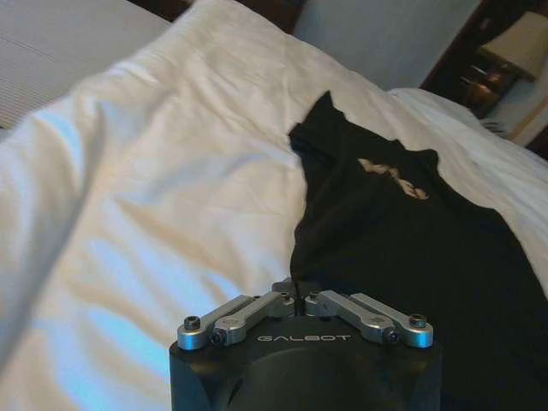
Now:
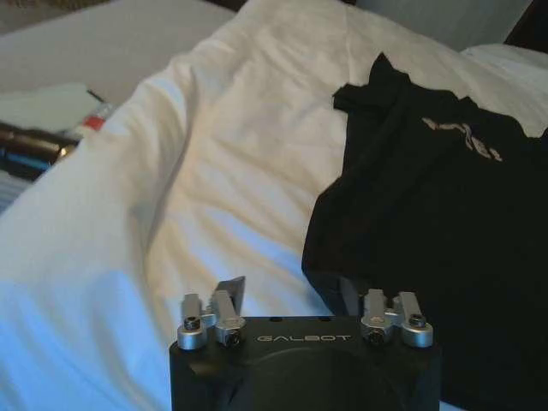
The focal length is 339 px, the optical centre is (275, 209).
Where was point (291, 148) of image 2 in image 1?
[215, 214]
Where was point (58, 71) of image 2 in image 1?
out of view
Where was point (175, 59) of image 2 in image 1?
[80, 87]
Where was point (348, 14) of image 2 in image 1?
[287, 45]
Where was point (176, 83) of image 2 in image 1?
[75, 123]
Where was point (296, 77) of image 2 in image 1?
[227, 118]
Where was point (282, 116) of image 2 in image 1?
[207, 170]
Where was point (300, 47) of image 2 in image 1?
[235, 80]
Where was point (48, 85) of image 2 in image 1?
out of view
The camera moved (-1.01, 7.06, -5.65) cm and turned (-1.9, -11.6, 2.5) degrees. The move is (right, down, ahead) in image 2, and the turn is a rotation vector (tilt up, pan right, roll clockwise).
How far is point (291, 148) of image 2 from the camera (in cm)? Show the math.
Match in image 1: (215, 214)
Lens distortion: small
Corrected for the turn = (215, 214) rotated by (1.9, 11.6, -2.5) degrees = (284, 204)
Parallax in y = 204 − 148 = 56 px
Pixels from centre = 204 − 209 = -5 px
Depth = (focal length × move down − pixels from centre × move ahead) ÷ parallax = (339 × 7.06 − (-5) × (-5.65)) ÷ 56 = (2393.34 − 28.25) ÷ 56 = 2365.09 ÷ 56 = 42.2 cm
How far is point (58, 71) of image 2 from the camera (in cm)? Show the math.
Match in image 1: out of view, so can't triangulate
Depth ≈ 70.7 cm
